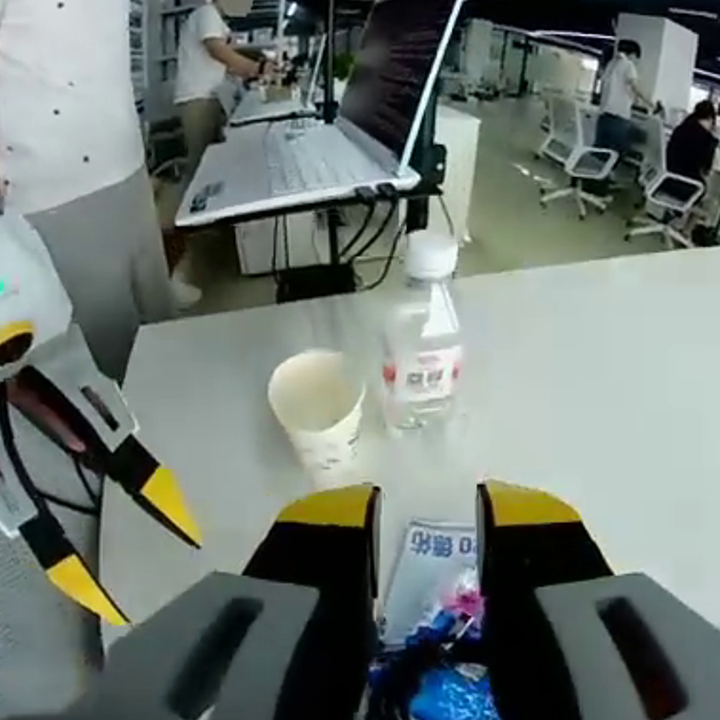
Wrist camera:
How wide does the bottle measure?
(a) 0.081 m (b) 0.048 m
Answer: b
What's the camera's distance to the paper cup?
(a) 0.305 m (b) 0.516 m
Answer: a
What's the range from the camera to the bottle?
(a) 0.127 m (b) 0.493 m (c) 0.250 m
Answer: c
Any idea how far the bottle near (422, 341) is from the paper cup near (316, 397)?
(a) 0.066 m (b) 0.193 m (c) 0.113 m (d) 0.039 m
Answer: c
